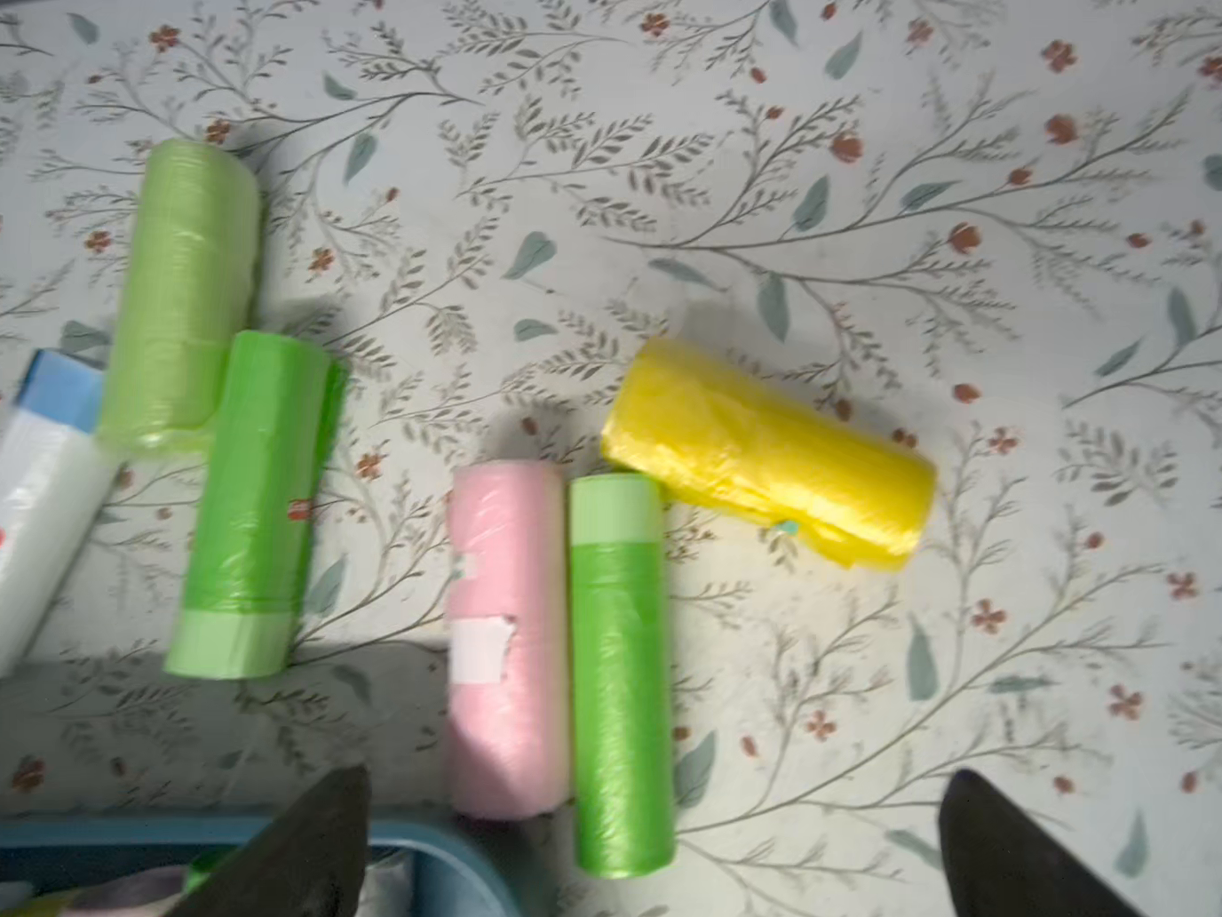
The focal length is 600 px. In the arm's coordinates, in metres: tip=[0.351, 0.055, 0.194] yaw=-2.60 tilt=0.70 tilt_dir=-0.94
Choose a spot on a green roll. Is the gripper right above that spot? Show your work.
Green roll: pixel (622, 690)
Going straight down, the gripper lands at: (693, 682)
Error right in the image ≈ -0.027 m
Error up in the image ≈ 0.000 m
Image right, in the arm's axes = (cos(yaw), sin(yaw)) = (cos(-2.60), sin(-2.60)) = (-0.857, -0.516)
Image up, in the arm's axes = (-sin(yaw), cos(yaw)) = (0.516, -0.857)
Move = error right * image right + error up * image up = -0.027 * (-0.857, -0.516) + 0.000 * (0.516, -0.857) = (0.023, 0.014) m
New position = tip + move = (0.351, 0.055) + (0.023, 0.014) = (0.374, 0.069) m
Length of the move = sqrt(0.023^2 + 0.014^2) = 0.027 m
Lined up (within 0.02 m)? 0.027 >= 0.02, so no
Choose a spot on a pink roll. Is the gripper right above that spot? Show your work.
Pink roll: pixel (510, 743)
Going straight down, the gripper lands at: (693, 682)
Error right in the image ≈ -0.069 m
Error up in the image ≈ -0.018 m
Image right, in the arm's axes = (cos(yaw), sin(yaw)) = (cos(-2.60), sin(-2.60)) = (-0.857, -0.516)
Image up, in the arm's axes = (-sin(yaw), cos(yaw)) = (0.516, -0.857)
Move = error right * image right + error up * image up = -0.069 * (-0.857, -0.516) + (-0.018) * (0.516, -0.857) = (0.050, 0.051) m
New position = tip + move = (0.351, 0.055) + (0.050, 0.051) = (0.401, 0.106) m
Length of the move = sqrt(0.050^2 + 0.051^2) = 0.071 m
Lined up (within 0.02 m)? 0.071 >= 0.02, so no
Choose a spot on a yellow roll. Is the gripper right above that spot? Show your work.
Yellow roll: pixel (747, 454)
Going straight down, the gripper lands at: (693, 682)
Error right in the image ≈ 0.023 m
Error up in the image ≈ 0.087 m
Image right, in the arm's axes = (cos(yaw), sin(yaw)) = (cos(-2.60), sin(-2.60)) = (-0.857, -0.516)
Image up, in the arm's axes = (-sin(yaw), cos(yaw)) = (0.516, -0.857)
Move = error right * image right + error up * image up = 0.023 * (-0.857, -0.516) + 0.087 * (0.516, -0.857) = (0.025, -0.086) m
New position = tip + move = (0.351, 0.055) + (0.025, -0.086) = (0.376, -0.031) m
Length of the move = sqrt(0.025^2 + (-0.086)^2) = 0.090 m
Lined up (within 0.02 m)? 0.090 >= 0.02, so no
